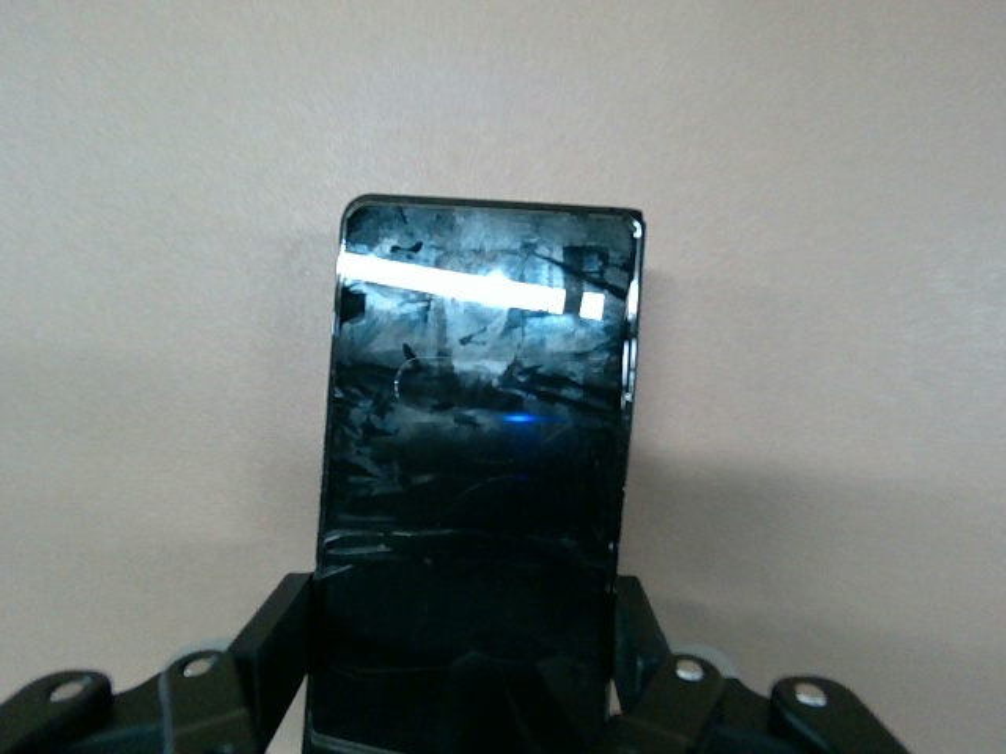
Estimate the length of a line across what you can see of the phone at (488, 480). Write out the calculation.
Real size ≈ 6.9 cm
Opposite edges: (324, 470), (624, 490)
Size in pixels = sqrt((624 - 324)^2 + (490 - 470)^2) = 301 px
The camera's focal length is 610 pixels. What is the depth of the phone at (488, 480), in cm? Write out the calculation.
Depth = focal length * real size / size in pixels = 610 * 6.9 / 301 = 14.0 cm
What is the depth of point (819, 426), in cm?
17.9
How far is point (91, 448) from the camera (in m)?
0.183
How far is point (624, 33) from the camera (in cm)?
17.7
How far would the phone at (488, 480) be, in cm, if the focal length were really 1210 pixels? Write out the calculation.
Depth = focal length * real size / size in pixels = 1210 * 6.9 / 301 = 27.7 cm
